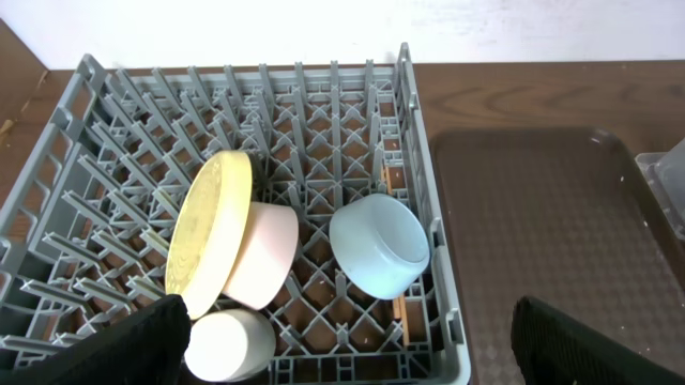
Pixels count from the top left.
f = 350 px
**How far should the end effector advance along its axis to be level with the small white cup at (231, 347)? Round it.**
15 centimeters

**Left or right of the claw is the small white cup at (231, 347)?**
left

